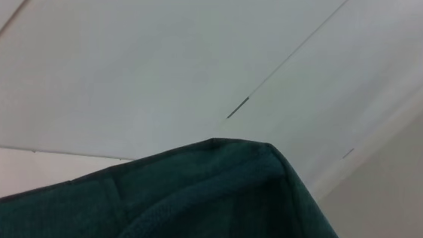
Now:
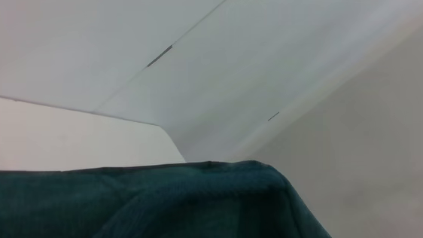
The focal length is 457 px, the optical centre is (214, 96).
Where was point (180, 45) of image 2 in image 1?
[255, 96]
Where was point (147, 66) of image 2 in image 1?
[227, 117]
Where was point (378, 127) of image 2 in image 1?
out of view
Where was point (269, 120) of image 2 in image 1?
[342, 158]
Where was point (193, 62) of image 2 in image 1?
[268, 110]
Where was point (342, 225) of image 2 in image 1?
out of view
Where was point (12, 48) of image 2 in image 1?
[120, 114]
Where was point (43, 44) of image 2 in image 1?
[143, 108]
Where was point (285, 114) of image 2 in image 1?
[358, 150]
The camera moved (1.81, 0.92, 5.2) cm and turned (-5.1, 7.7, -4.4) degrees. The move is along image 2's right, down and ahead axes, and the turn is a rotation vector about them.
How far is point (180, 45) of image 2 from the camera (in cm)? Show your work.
Same point in image 1: (255, 96)
Lens distortion: small
With the camera's turn undone = (255, 96) rotated by (5.1, -7.7, 4.4) degrees = (195, 56)
Shift in x = 195 - 180 = 15 px
Pixels from centre = 195 - 214 = -19 px
Depth = (focal length × move right - pixels from centre × move ahead) / shift = (457 × 1.81 - (-19) × 5.2) / 15 = (827.17 - (-98.8)) / 15 = 925.97 / 15 = 61.7 cm
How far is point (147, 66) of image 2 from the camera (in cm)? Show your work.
Same point in image 1: (227, 117)
Lens distortion: small
With the camera's turn undone = (227, 117) rotated by (5.1, -7.7, 4.4) degrees = (165, 75)
Shift in x = 165 - 147 = 18 px
Pixels from centre = 165 - 214 = -49 px
Depth = (focal length × move right - pixels from centre × move ahead) / shift = (457 × 1.81 - (-49) × 5.2) / 18 = (827.17 - (-254.8)) / 18 = 1081.97 / 18 = 60.1 cm
